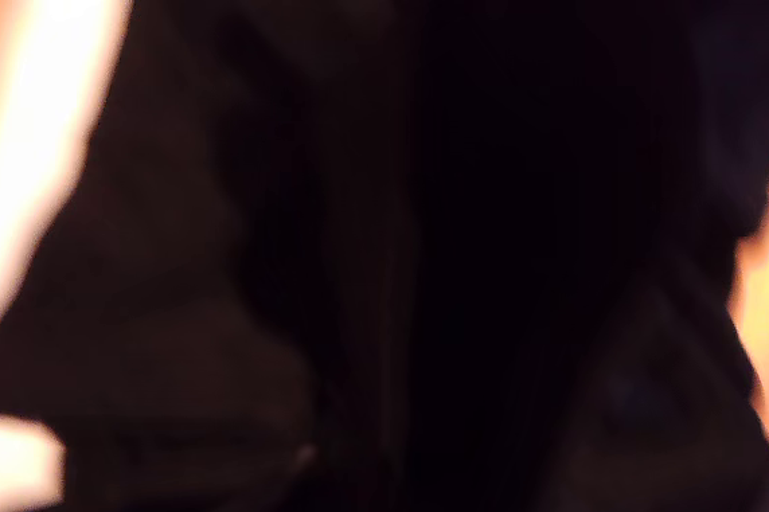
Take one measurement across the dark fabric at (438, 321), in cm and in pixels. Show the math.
Actual span ≈ 26.6 cm
Endpoints: (3, 319), (730, 323)
Span in pixels = √((730 - 3)² + (323 - 319)²) = 727 px
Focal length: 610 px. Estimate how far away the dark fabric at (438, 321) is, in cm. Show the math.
Distance = focal length × actual span / span in pixels = 610 × 26.6 / 727 = 22.3 cm
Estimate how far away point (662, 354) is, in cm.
23.0
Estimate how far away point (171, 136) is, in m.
0.218
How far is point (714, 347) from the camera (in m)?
0.235
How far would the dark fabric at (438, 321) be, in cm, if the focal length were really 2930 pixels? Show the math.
Distance = focal length × actual span / span in pixels = 2930 × 26.6 / 727 = 107.2 cm
